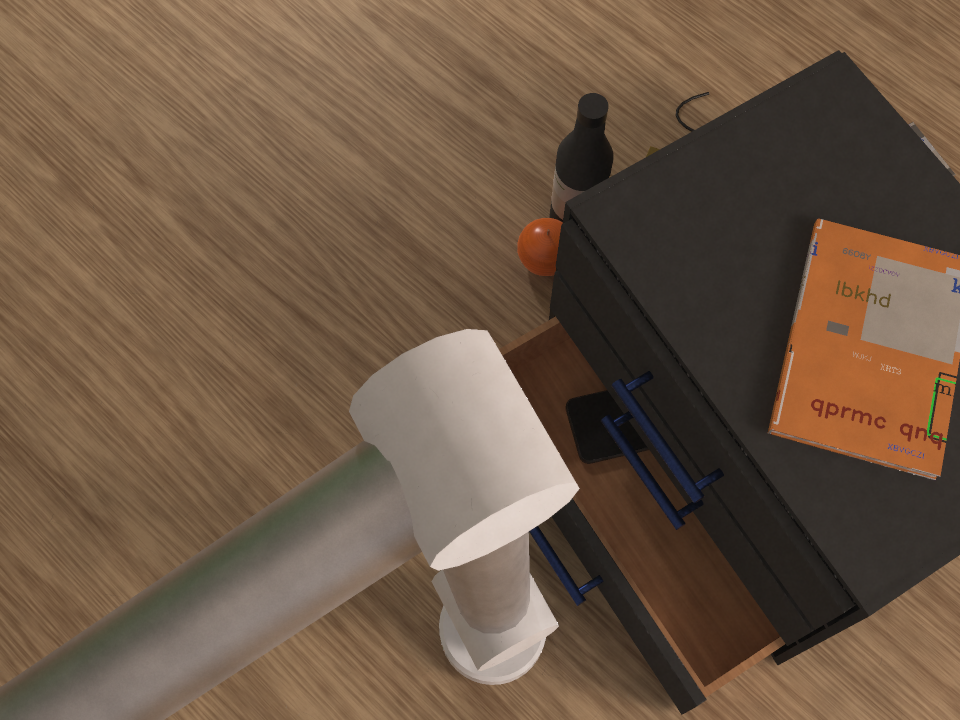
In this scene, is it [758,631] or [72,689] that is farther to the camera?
[758,631]

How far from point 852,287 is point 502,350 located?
37.5 centimetres

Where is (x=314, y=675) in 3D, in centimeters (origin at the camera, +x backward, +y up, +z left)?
(-119.6, -31.7, 16.6)

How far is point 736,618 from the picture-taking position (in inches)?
47.51

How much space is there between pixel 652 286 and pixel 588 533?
268 millimetres

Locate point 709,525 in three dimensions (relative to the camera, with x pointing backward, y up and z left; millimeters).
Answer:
(-1124, -156, -217)

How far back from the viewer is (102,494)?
1.263 metres

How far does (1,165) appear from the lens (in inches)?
55.49

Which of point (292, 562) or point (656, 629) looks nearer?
point (292, 562)

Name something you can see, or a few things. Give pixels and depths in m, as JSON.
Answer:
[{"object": "book", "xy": [872, 350], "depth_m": 0.990}]

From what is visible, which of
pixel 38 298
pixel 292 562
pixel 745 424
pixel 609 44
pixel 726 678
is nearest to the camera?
pixel 292 562

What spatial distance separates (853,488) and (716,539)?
0.197m

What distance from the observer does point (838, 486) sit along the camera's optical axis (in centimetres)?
95.9

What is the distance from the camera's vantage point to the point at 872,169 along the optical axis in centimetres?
106.6

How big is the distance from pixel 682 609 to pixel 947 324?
0.399m

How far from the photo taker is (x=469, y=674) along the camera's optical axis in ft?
3.823

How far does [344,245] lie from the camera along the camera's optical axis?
137.2 cm

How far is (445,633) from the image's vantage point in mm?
1177
